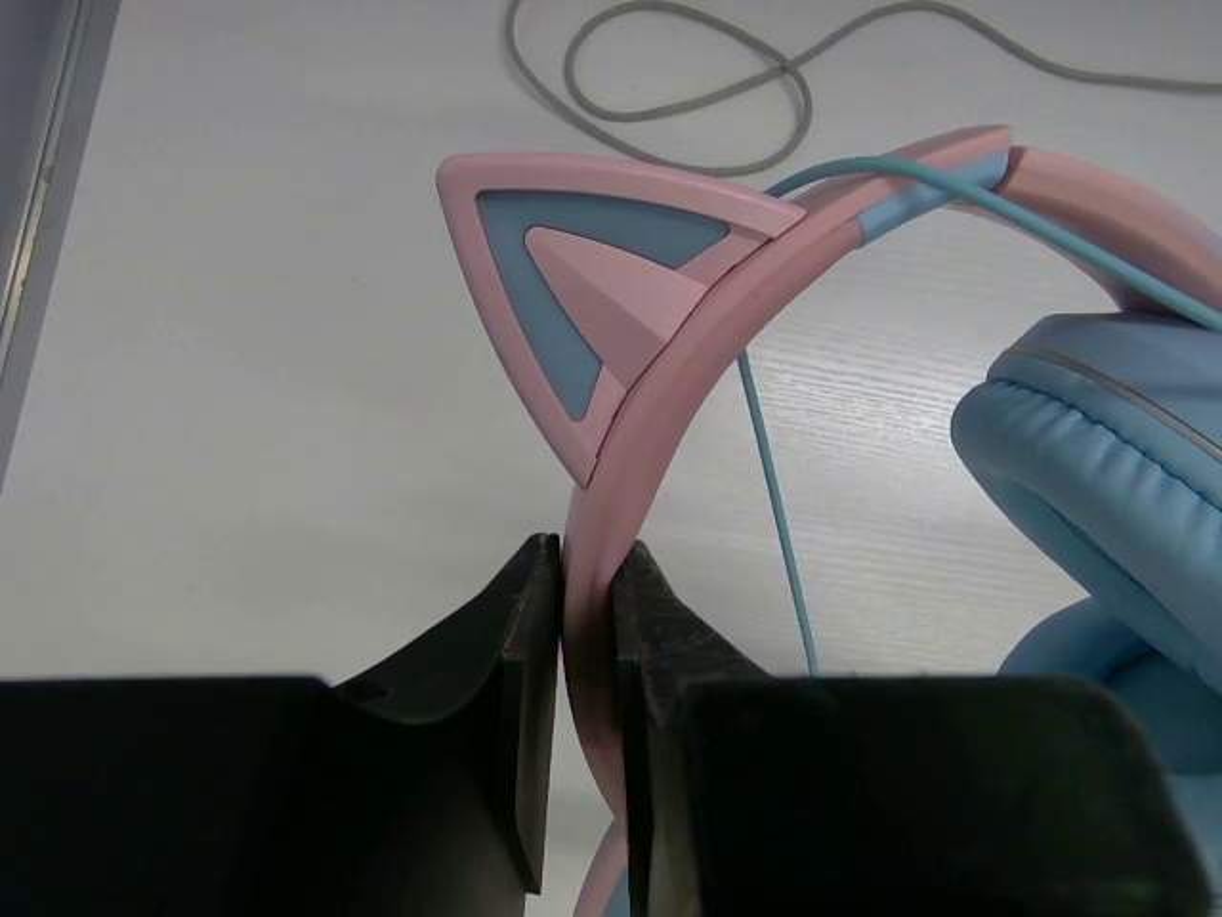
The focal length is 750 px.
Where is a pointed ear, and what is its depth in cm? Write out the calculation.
Pixel: (573, 268)
Edges: (457, 157), (673, 333)
Apparent size = √((673 - 457)² + (333 - 157)²) = 279 px
Physical size ≈ 4.0 cm
Depth = focal length · physical size / apparent size = 750 · 4.0 / 279 = 10.8 cm
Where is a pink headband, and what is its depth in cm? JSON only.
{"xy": [764, 268], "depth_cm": 11.0}
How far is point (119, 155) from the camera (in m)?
0.39
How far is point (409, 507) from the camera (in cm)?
36.9
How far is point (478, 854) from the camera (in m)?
0.07
